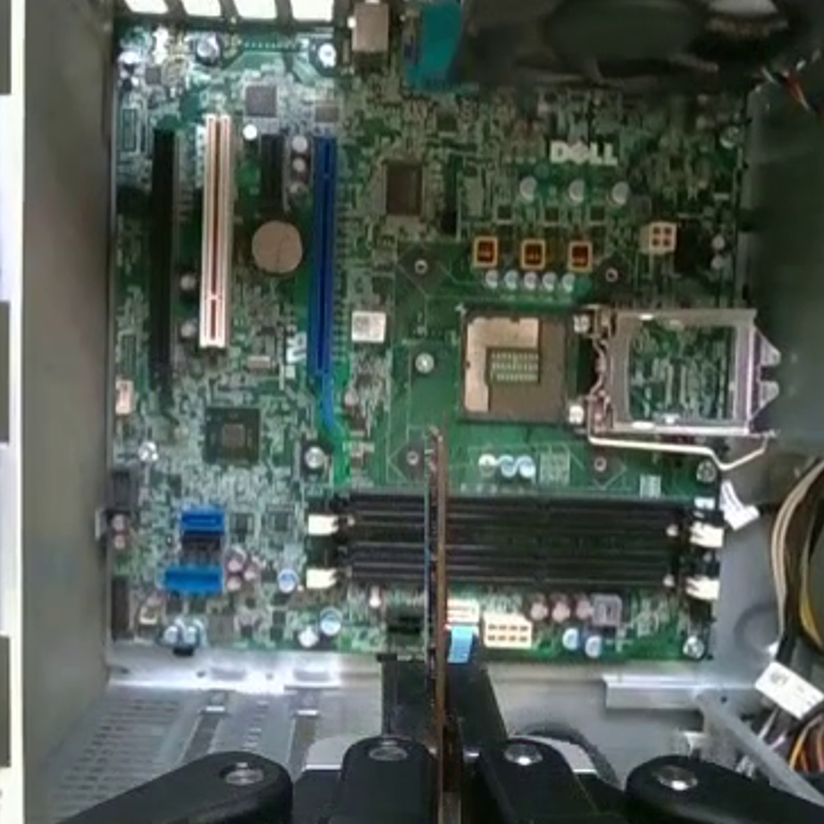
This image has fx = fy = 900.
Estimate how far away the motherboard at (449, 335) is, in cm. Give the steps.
Real span ≈ 24.7 cm
Opposite edges: (114, 328), (758, 342)
Span in pixels = √((758 − 114)² + (342 − 328)²) = 644 px
Depth = focal length × real span / span in pixels = 900 × 24.7 / 644 = 34.5 cm
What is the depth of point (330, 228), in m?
0.34
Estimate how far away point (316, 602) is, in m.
0.36
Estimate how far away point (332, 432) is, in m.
0.36
